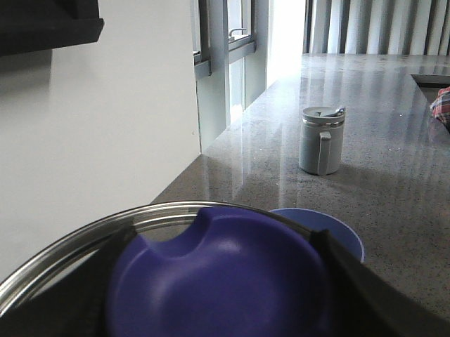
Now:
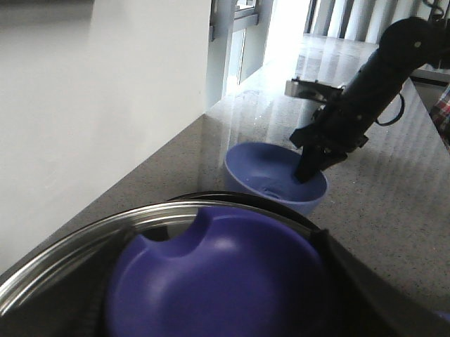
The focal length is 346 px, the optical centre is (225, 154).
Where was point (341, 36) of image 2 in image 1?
[341, 52]
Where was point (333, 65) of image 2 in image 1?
[337, 83]
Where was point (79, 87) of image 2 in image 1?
[42, 157]
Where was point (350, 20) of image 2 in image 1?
[348, 33]
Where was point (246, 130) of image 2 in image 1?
[246, 166]
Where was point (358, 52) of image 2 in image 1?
[360, 65]
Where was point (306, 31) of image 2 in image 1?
[305, 52]
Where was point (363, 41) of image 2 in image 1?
[364, 53]
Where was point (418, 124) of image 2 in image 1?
[431, 136]
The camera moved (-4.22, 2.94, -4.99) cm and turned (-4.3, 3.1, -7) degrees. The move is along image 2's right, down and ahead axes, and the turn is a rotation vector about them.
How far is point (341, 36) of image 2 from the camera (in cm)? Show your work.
Match in image 1: (341, 52)
Lens distortion: small
Without the rotation = (341, 52) rotated by (4.3, -3.1, 7) degrees = (336, 39)
Disparity in x = 336 - 341 = -5 px, too small to triangulate
Depth ≈ 225.8 cm
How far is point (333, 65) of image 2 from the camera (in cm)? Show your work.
Match in image 1: (337, 83)
Lens distortion: small
Without the rotation = (337, 83) rotated by (4.3, -3.1, 7) degrees = (328, 70)
Disparity in x = 328 - 333 = -5 px, too small to triangulate
Depth ≈ 150.7 cm
